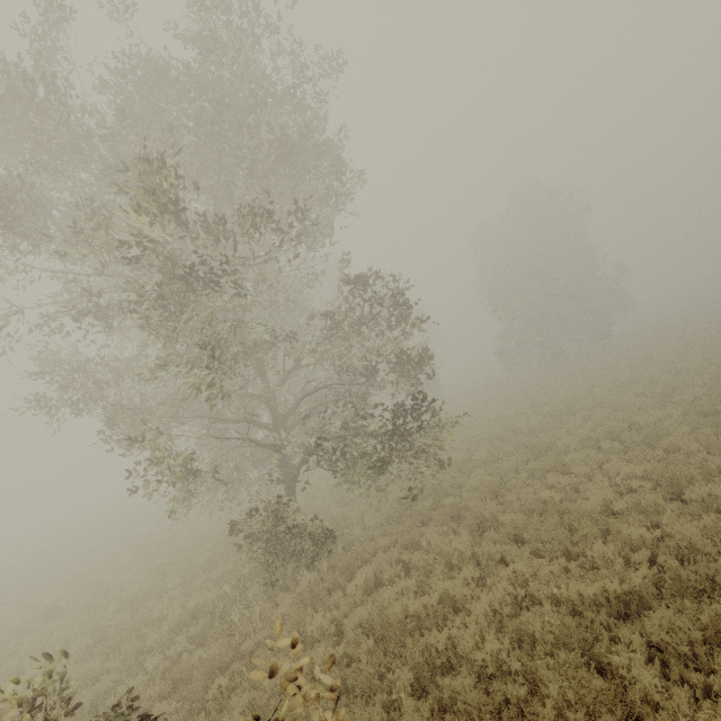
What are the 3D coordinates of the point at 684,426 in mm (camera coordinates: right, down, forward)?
(9742, 1982, 10844)

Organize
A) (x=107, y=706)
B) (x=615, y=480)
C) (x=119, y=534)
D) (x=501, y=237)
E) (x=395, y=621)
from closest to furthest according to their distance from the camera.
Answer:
(x=395, y=621) → (x=107, y=706) → (x=615, y=480) → (x=119, y=534) → (x=501, y=237)

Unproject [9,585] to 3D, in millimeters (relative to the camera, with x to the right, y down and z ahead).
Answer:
(-20153, 12907, 20703)

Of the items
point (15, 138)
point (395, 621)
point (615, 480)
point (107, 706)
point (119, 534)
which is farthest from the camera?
point (119, 534)

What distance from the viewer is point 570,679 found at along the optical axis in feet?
14.4

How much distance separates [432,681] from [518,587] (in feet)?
7.37

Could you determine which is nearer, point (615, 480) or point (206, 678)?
point (206, 678)

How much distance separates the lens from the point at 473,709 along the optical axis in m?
4.57

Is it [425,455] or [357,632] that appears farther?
[425,455]

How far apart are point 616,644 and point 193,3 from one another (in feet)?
61.0

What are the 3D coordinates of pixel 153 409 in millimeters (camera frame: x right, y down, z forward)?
(-7146, 1694, 12461)

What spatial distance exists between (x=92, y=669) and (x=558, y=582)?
1076 centimetres

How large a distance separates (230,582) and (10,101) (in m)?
13.8

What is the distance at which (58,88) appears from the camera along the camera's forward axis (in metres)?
9.10

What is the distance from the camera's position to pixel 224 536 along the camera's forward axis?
16891mm

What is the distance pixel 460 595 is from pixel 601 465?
704cm

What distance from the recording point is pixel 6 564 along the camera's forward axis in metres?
26.0

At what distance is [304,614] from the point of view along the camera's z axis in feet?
25.4

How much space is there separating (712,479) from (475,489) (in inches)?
221

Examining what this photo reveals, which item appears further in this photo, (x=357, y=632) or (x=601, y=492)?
(x=601, y=492)

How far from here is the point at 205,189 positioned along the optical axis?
1152 cm

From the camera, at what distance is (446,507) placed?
10820 millimetres
